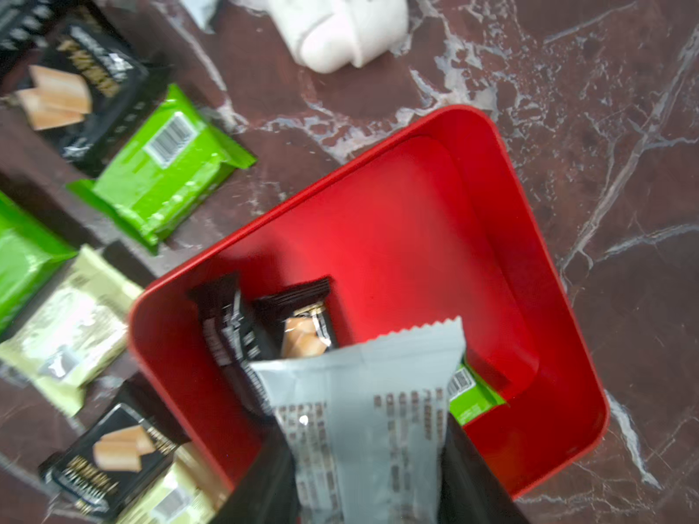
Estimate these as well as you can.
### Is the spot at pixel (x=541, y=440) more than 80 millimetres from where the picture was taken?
yes

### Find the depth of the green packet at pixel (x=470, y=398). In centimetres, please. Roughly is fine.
about 19 centimetres

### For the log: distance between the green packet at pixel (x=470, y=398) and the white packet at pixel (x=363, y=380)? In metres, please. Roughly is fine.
about 0.15 metres

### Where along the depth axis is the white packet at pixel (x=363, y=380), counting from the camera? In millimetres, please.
about 75 millimetres

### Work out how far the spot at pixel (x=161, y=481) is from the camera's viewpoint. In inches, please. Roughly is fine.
about 8 inches

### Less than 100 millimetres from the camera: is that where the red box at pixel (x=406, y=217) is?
no

